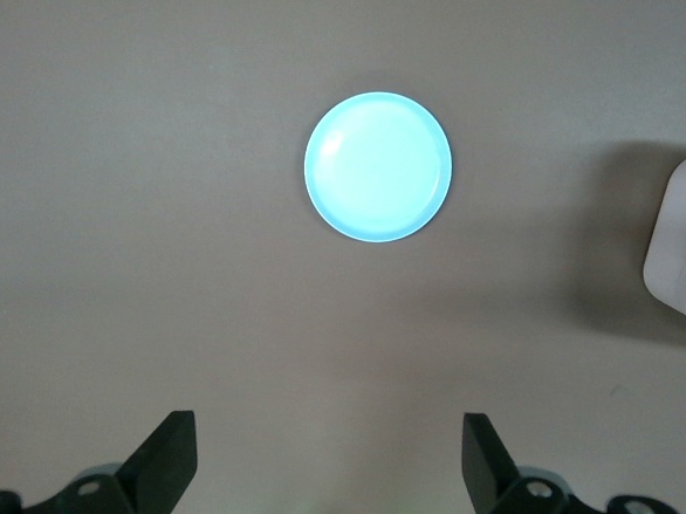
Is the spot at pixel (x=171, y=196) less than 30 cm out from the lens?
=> no
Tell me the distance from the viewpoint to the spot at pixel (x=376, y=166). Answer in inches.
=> 23.0 in
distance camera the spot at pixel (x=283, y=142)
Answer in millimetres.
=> 595 mm
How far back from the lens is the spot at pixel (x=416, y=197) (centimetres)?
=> 58.9 cm
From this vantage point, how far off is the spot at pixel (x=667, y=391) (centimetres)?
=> 61.7 cm
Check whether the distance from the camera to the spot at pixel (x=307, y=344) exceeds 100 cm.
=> no
